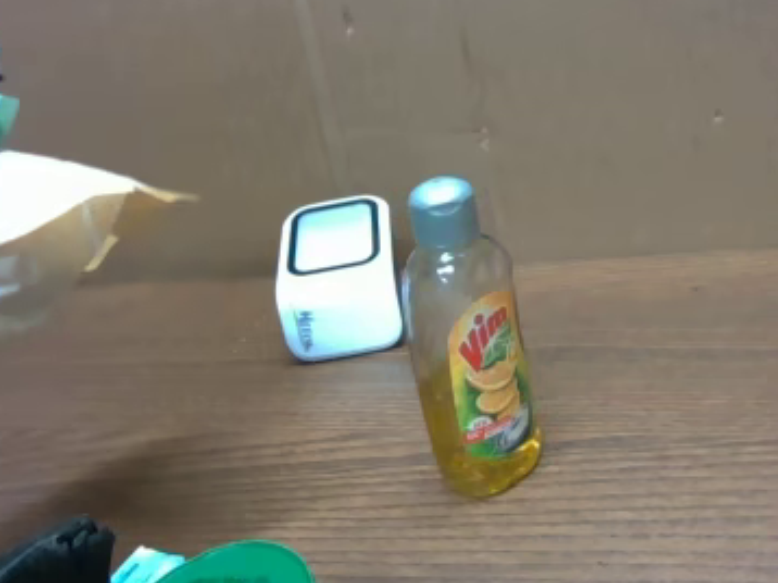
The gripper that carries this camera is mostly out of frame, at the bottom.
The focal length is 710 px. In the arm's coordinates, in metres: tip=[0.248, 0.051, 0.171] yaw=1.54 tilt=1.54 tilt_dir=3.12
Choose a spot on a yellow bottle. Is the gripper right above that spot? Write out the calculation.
Yellow bottle: pixel (457, 279)
Going straight down, the gripper lands: below the picture
Gap right in the picture ~ -0.024 m
Gap up in the picture ~ 0.229 m
Picture right, in the arm's axes = (cos(yaw), sin(yaw)) = (cos(1.54), sin(1.54)) = (0.031, 1.000)
Picture up, in the arm's axes = (-sin(yaw), cos(yaw)) = (-1.000, 0.031)
Move = gap right * picture right + gap up * picture up = -0.024 * (0.031, 1.000) + 0.229 * (-1.000, 0.031) = (-0.230, -0.017) m
New position = tip + move = (0.248, 0.051) + (-0.230, -0.017) = (0.018, 0.034) m
Distance to move = sqrt((-0.230)**2 + (-0.017)**2) = 0.231 m
Lined up (within 0.02 m)? 0.231 >= 0.02, so no
